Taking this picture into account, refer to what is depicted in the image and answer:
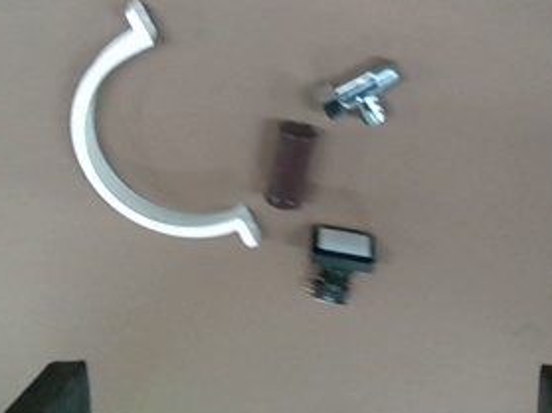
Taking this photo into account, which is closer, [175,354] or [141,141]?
[141,141]

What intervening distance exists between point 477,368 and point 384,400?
0.086 m

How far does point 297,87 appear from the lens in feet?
1.836

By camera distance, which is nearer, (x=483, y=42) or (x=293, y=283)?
(x=483, y=42)

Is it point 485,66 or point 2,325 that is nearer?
point 485,66

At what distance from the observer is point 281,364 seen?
0.675 meters

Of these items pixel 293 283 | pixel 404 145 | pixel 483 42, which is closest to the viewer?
pixel 483 42

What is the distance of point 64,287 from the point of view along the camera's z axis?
2.127ft

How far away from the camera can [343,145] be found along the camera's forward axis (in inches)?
22.79

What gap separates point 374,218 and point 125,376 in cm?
25.6

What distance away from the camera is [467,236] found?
0.610 m

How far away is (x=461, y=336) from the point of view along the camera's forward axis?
655 millimetres

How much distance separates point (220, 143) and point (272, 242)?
9.3cm

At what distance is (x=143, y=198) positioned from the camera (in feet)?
1.990

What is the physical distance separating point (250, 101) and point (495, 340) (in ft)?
0.973

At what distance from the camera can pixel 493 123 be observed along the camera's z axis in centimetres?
56.4

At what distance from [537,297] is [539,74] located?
19.7 centimetres

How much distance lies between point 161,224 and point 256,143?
9.4 centimetres

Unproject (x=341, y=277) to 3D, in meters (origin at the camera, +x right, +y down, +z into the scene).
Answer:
(0.053, 0.055, 0.613)

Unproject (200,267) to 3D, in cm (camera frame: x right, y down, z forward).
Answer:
(-5.8, 4.7, 63.4)

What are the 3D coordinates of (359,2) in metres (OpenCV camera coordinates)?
(0.059, -0.144, 0.528)

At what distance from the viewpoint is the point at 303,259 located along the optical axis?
62.7 cm

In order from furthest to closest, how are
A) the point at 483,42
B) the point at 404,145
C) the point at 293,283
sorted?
the point at 293,283
the point at 404,145
the point at 483,42
